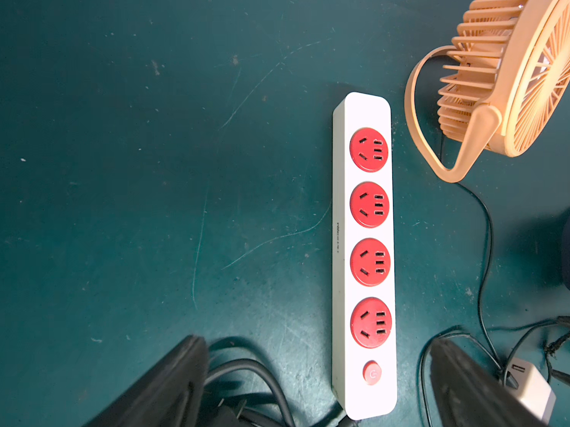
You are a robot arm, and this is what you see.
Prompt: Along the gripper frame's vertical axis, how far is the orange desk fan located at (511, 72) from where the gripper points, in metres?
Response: Up by 0.086 m.

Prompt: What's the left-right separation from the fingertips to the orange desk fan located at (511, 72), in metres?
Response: Right by 0.130 m.

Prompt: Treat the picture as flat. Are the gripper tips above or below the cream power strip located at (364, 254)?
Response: Below.

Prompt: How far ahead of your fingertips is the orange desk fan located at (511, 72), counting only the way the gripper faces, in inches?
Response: About 5.2 in.

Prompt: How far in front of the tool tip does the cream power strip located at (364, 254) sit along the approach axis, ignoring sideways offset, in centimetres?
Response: About 10.4 cm.

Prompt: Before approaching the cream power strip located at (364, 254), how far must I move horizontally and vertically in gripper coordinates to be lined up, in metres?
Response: Right by 0.036 m, down by 0.036 m.

